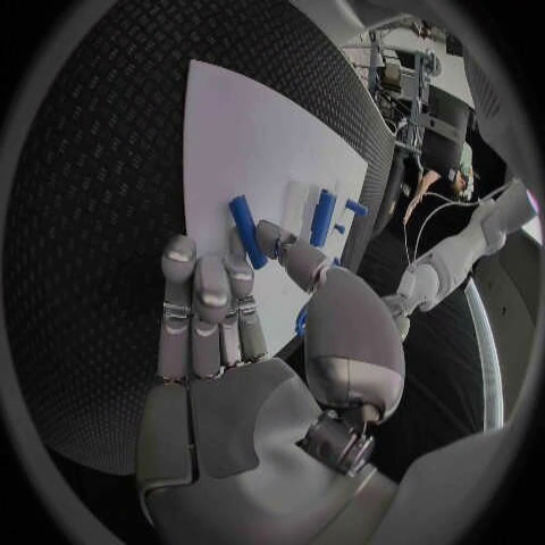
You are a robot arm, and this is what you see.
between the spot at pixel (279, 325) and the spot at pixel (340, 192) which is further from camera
The spot at pixel (279, 325)
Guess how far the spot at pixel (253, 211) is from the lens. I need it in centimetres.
About 14.0 cm
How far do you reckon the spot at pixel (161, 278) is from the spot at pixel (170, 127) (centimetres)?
About 9.1 cm
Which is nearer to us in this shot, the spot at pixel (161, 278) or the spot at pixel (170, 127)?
The spot at pixel (170, 127)
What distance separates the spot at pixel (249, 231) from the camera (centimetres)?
About 12.6 cm
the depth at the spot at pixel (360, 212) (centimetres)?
About 24.5 cm
